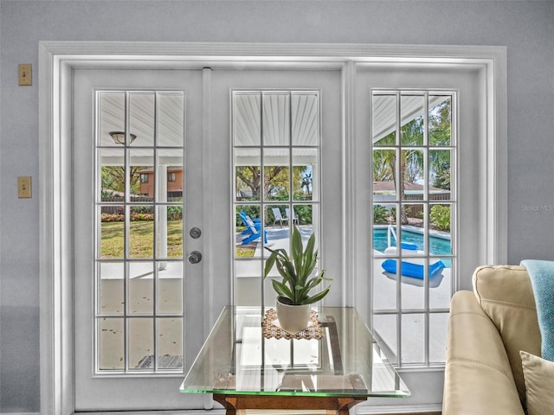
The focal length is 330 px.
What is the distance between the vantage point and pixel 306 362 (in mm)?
1200

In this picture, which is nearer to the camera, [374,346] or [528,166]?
[374,346]

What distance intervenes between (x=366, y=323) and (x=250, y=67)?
1.60 metres

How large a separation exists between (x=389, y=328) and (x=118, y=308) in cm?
158

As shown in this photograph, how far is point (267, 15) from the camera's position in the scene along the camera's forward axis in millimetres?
1775

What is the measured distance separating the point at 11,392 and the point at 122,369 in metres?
0.55

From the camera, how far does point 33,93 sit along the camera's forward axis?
68.7 inches

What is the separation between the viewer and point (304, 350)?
1.29 meters

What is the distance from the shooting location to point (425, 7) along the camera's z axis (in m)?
1.79

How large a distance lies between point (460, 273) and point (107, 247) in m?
2.05

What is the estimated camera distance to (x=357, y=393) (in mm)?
1038

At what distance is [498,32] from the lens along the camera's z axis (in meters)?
1.81

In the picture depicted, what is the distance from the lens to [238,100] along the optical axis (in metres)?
1.89

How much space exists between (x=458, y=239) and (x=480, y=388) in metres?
1.14

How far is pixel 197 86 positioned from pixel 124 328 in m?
1.46

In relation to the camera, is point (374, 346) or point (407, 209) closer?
point (374, 346)

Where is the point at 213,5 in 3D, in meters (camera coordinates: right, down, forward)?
(-0.34, -1.08, 1.77)

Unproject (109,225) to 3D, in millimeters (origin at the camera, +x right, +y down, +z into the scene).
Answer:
(-964, 102, 1896)

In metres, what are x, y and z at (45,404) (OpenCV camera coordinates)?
(-1.22, 1.03, 1.73)

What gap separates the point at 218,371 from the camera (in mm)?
1155

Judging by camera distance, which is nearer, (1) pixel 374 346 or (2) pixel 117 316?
(1) pixel 374 346
